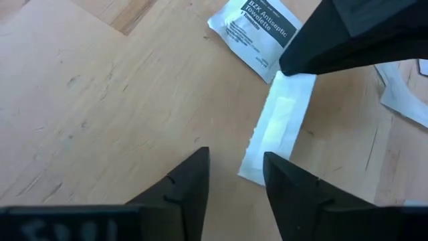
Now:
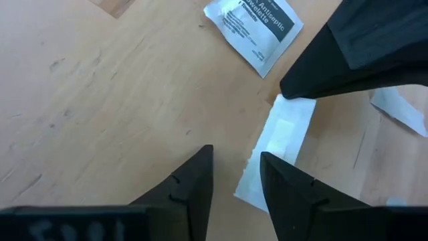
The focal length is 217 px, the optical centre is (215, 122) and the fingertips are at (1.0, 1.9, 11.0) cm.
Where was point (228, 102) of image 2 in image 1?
[233, 110]
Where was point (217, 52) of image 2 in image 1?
[222, 61]
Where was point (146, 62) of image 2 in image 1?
[155, 76]
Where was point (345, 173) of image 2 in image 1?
[357, 174]
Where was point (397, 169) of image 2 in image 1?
[413, 169]
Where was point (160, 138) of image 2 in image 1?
[169, 146]
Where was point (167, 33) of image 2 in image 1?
[174, 48]
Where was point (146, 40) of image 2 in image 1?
[155, 53]
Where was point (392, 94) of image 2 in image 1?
[403, 92]
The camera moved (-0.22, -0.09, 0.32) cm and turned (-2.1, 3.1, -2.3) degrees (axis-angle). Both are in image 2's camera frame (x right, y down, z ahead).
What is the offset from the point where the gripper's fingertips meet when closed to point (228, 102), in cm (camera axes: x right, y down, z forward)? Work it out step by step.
Same point in image 1: (233, 110)
Lens distortion: small
Corrected for the turn = (233, 110) rotated by (2.1, -3.1, 2.3) degrees = (222, 103)
Disparity in x = 222 − 228 = -6 px, too small to triangulate
Estimated depth ≈ 10.5 cm
Right of the camera = (x − centre x) × depth / focal length = (228 − 215) × 10.5 / 217 = 0.6 cm
Down from the camera = (y − centre y) × depth / focal length = (102 − 122) × 10.5 / 217 = -1.0 cm
Offset = (right, down, depth) − fingertips = (0.6, -1.0, 10.5) − (1.0, 1.9, 11.0) = (-0.4, -2.9, -0.5) cm
If I closed now, would that point be between the fingertips? no
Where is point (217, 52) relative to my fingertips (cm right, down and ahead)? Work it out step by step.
Same point in image 1: (222, 61)
Lens distortion: small
Corrected for the turn = (222, 61) rotated by (2.1, -3.1, 2.3) degrees = (213, 52)
Disparity in x = 213 − 217 = -4 px, too small to triangulate
Estimated depth ≈ 10.6 cm
Right of the camera = (x − centre x) × depth / focal length = (217 − 215) × 10.6 / 217 = 0.1 cm
Down from the camera = (y − centre y) × depth / focal length = (52 − 122) × 10.6 / 217 = -3.4 cm
Offset = (right, down, depth) − fingertips = (0.1, -3.4, 10.6) − (1.0, 1.9, 11.0) = (-0.9, -5.3, -0.4) cm
If I closed now, would that point be between the fingertips? no
